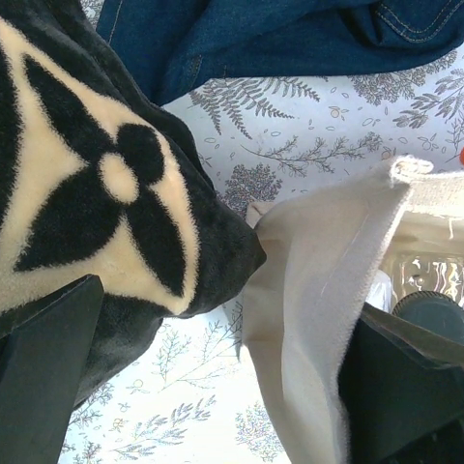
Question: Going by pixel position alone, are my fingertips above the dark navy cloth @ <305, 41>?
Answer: No

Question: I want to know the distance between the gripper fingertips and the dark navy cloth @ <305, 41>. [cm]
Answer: Approximately 26.8 cm

